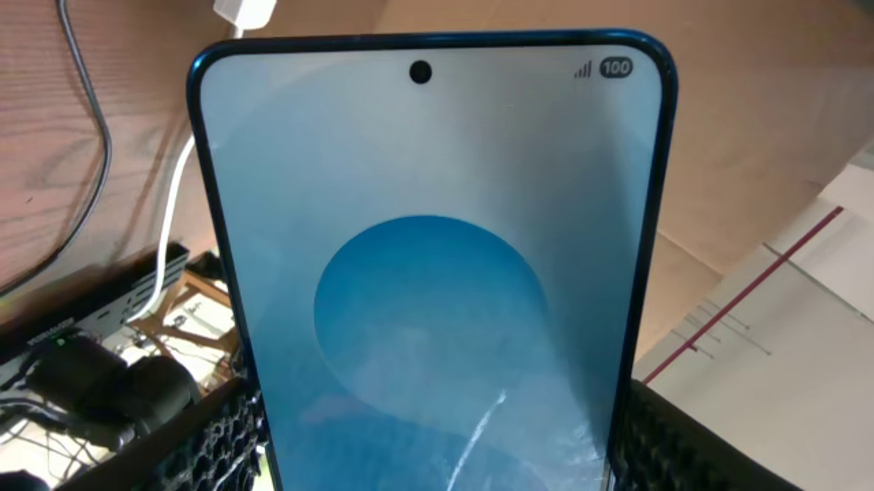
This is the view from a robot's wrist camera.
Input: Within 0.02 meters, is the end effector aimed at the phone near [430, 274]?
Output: nope
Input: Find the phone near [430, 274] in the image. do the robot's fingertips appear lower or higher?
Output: lower
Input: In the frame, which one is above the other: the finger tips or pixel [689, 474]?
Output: the finger tips
